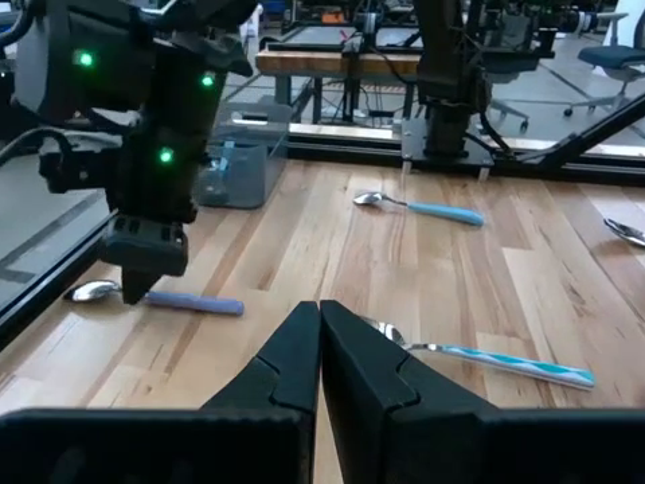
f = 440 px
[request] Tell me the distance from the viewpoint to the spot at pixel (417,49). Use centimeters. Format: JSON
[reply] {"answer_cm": 158}
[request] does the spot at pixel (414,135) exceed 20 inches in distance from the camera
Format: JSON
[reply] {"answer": true}
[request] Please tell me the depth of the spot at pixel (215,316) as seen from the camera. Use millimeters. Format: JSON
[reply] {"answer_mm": 365}
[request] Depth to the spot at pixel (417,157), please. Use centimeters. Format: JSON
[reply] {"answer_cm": 65}
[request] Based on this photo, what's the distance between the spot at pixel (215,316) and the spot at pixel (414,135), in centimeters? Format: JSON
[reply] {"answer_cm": 48}
